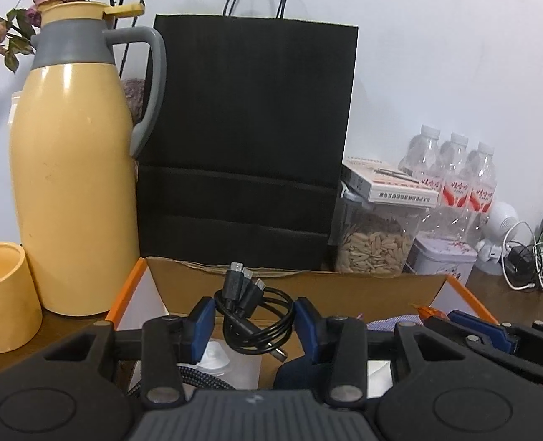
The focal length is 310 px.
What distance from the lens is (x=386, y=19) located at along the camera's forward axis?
0.39 meters

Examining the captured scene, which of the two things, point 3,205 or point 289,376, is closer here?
point 289,376

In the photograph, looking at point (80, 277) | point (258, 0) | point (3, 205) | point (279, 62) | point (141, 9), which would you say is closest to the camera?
point (141, 9)

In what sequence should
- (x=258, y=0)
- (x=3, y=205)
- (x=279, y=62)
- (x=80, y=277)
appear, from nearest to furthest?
(x=80, y=277) < (x=279, y=62) < (x=258, y=0) < (x=3, y=205)

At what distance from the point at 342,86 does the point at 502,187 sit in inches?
16.73

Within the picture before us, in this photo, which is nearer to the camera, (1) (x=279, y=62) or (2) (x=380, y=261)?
(1) (x=279, y=62)

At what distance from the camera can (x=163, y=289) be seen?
0.28 meters

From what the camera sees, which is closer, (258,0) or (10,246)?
(10,246)

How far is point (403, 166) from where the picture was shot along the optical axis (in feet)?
1.53

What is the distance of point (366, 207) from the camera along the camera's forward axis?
36.1 cm

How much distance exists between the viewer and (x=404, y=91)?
438 millimetres

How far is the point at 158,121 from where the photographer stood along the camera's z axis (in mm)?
352

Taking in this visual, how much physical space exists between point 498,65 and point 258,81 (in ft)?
1.51

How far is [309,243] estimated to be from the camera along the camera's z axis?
0.40 metres

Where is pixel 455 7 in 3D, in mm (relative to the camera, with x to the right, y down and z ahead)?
(325, -370, 375)

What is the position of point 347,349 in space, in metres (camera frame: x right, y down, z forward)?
(0.022, 0.037, 0.083)

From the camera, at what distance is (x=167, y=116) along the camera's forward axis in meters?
0.35

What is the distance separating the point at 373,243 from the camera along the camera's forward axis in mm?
387

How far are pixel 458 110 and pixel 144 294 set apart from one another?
21.25 inches

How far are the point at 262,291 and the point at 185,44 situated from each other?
311 millimetres

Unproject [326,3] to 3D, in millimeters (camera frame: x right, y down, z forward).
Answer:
(88, -331, 386)

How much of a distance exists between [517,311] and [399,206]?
0.936 feet

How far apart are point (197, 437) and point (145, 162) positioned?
372 mm
